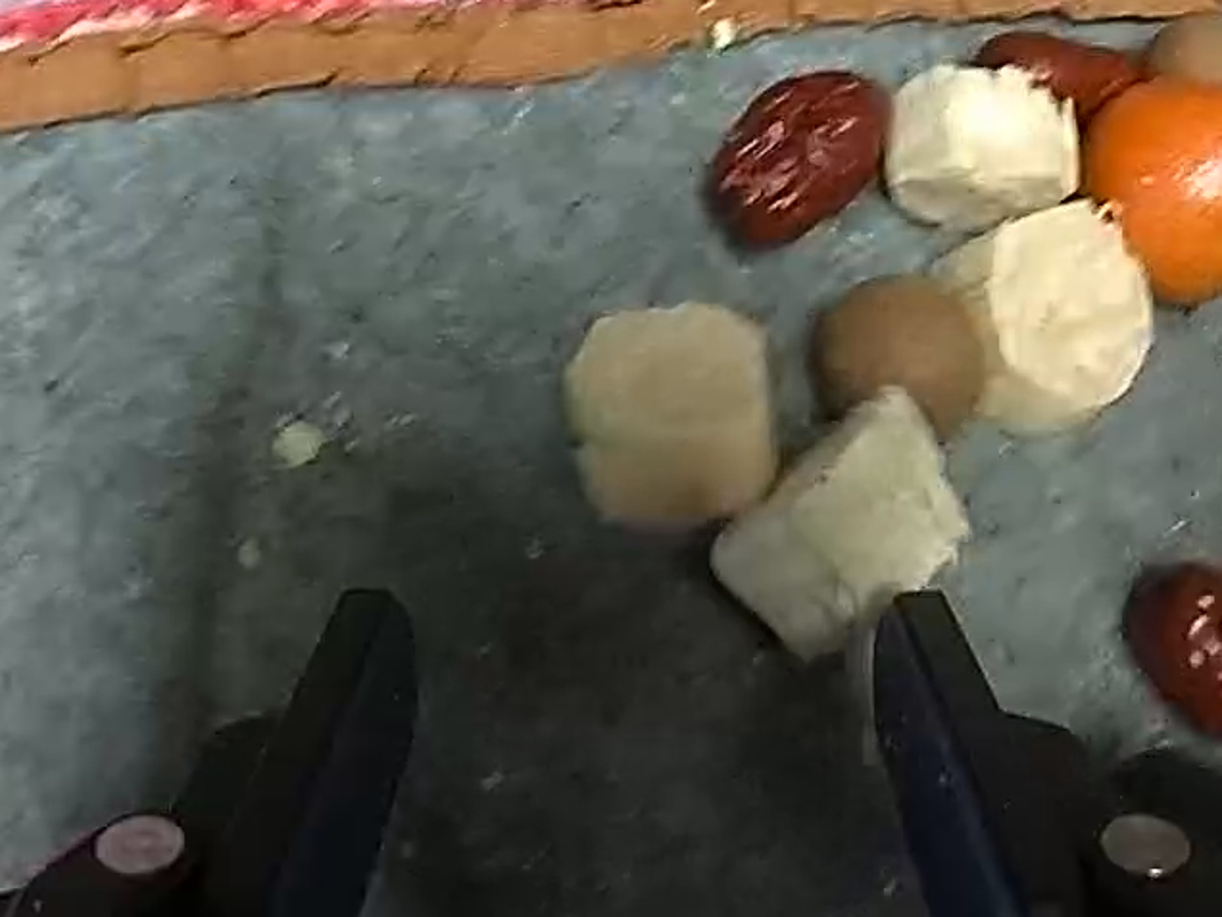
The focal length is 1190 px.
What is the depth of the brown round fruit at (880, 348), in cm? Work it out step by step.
True size ≈ 2.2 cm
Opposite edges: (814, 336), (986, 367)
Size in the image = √((986 − 814)² + (367 − 336)²) = 175 px
Distance = focal length × true size / size in the image = 1190 × 2.2 / 175 = 15.0 cm
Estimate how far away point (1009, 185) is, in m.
0.157
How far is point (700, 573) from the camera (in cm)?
14.5
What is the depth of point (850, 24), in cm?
18.4
